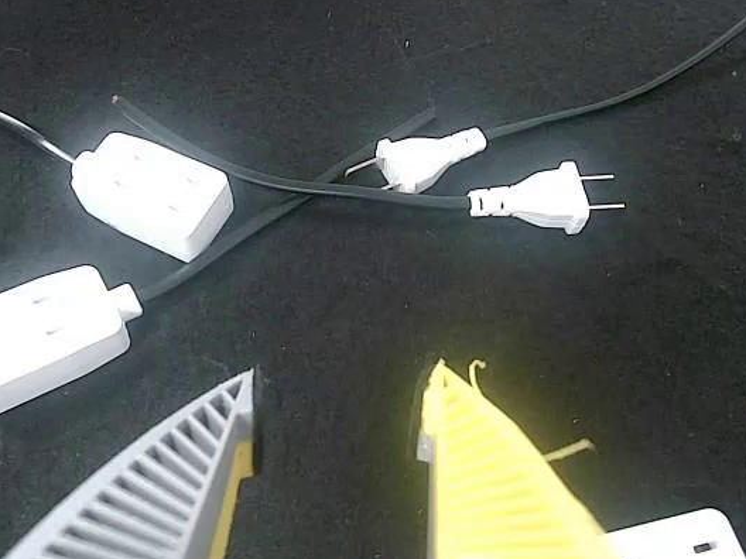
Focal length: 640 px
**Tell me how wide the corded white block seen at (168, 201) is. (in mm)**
About 32 millimetres

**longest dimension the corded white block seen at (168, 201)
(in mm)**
About 55 millimetres

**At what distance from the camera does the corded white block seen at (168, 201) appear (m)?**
About 0.211 metres

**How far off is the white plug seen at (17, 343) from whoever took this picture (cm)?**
About 18.7 centimetres

